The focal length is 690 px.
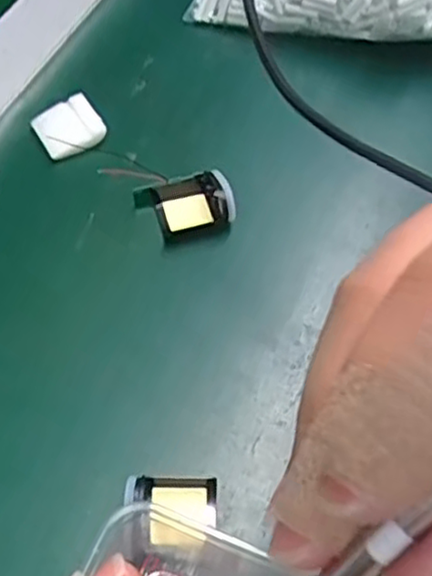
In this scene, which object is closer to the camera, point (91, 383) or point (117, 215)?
point (91, 383)

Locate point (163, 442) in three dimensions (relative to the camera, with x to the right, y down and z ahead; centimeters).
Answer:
(-2.6, 7.6, 33.4)

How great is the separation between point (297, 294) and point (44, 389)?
0.142 metres

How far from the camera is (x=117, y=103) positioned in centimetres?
43.6

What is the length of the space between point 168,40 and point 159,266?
0.180 meters

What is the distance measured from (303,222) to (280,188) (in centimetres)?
2.5

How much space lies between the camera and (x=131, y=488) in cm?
30.5

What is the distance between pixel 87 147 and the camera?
0.418 metres

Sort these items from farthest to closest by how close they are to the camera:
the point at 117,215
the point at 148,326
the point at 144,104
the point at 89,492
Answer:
the point at 144,104
the point at 117,215
the point at 148,326
the point at 89,492

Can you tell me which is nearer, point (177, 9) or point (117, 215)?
point (117, 215)

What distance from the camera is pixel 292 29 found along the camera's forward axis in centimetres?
46.2

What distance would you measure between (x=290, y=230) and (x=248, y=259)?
0.031 meters

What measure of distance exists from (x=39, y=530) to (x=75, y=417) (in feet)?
0.181

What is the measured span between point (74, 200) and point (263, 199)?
0.109 meters

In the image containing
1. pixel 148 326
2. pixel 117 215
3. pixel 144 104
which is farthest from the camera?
pixel 144 104

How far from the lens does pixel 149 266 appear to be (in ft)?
1.249

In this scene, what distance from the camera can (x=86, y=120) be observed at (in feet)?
1.376

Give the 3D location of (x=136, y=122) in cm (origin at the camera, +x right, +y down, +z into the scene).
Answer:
(-4.9, -10.2, 43.1)

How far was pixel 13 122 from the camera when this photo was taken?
42.4cm

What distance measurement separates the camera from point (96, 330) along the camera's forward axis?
361mm

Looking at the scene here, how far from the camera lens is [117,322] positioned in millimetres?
364

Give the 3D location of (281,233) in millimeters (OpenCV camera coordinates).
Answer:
(37, -30, 388)

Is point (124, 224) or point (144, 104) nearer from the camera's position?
point (124, 224)
